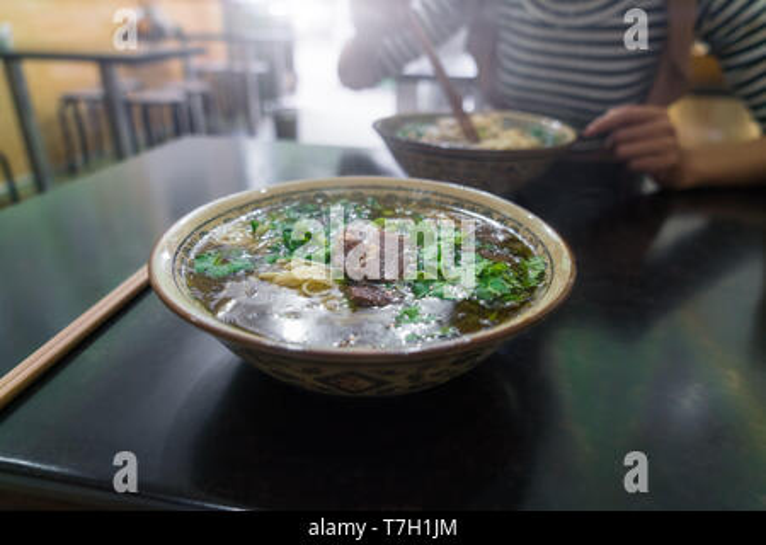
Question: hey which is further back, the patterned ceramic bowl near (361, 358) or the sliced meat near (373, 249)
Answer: the sliced meat

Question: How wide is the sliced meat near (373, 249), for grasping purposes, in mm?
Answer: 36 mm

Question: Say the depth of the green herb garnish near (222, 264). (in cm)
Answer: 38.3 cm

